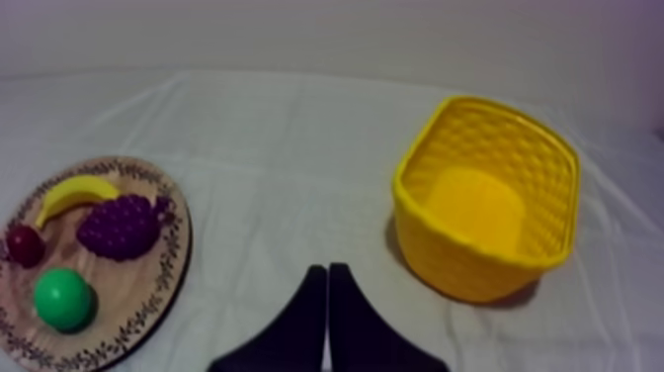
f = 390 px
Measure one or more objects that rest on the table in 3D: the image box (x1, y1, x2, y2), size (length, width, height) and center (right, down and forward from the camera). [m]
yellow basket: [393, 97, 579, 303], [0.211, 0.177, 0.103], [0.164, 0.014, 0.385] m

